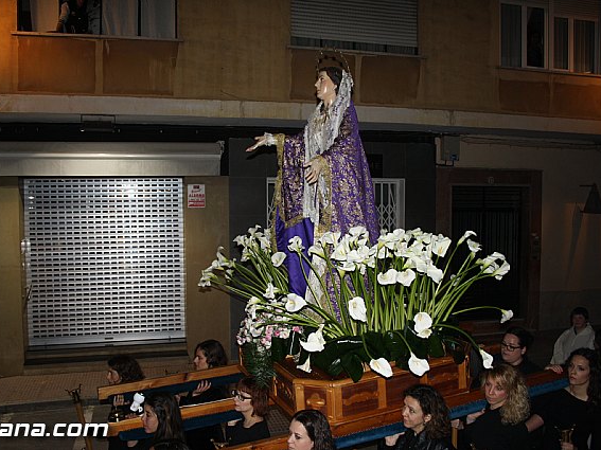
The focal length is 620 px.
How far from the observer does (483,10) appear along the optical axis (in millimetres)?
10934

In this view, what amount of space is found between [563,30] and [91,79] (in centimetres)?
861

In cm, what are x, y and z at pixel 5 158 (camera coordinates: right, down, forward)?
(-423, -96, 889)

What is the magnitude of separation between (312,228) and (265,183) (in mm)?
5965

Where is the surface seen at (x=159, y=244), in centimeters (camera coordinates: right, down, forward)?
(-231, 31, 1020)

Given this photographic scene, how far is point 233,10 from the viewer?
9.54 meters

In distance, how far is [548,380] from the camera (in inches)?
181

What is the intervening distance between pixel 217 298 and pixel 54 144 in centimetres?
347

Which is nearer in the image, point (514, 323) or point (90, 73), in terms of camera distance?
point (90, 73)

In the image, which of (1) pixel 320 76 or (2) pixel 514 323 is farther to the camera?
(2) pixel 514 323

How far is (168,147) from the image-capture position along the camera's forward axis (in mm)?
9520

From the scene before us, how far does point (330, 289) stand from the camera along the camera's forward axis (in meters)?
4.20

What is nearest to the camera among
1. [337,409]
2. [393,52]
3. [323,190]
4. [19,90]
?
[337,409]

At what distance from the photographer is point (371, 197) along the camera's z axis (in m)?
4.35

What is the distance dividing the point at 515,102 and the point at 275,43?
448 cm

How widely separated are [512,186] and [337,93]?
876 centimetres

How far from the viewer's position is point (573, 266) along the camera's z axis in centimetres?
1252

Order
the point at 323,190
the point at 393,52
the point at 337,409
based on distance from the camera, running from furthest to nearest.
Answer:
the point at 393,52, the point at 323,190, the point at 337,409

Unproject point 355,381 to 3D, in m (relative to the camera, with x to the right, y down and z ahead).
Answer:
(0.30, 0.85, 3.37)

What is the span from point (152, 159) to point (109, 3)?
2.39 metres

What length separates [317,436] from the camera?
3.15 m

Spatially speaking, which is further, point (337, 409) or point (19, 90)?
point (19, 90)

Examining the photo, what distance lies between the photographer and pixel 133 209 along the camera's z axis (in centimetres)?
1012
